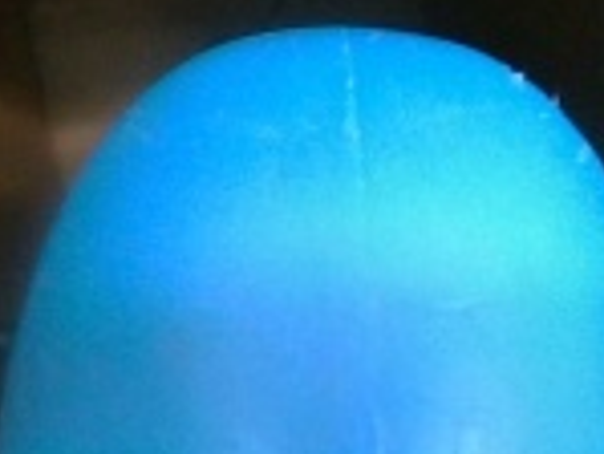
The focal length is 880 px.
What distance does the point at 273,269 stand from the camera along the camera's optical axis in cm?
7.1

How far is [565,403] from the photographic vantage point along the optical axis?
2.80 inches

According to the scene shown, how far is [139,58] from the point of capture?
0.211 meters

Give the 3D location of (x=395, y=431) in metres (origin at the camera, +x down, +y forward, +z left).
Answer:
(0.016, 0.067, -0.007)

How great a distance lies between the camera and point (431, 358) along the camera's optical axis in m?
0.069

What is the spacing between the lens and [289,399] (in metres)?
0.067

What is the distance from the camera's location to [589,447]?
71mm

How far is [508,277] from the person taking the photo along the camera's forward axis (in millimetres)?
74

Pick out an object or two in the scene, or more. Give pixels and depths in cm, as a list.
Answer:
- blue plastic bottle (350, 423): 6.7 cm

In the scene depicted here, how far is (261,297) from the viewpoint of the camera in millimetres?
70

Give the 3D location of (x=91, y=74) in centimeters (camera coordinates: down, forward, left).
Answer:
(-3.6, 21.0, 5.1)
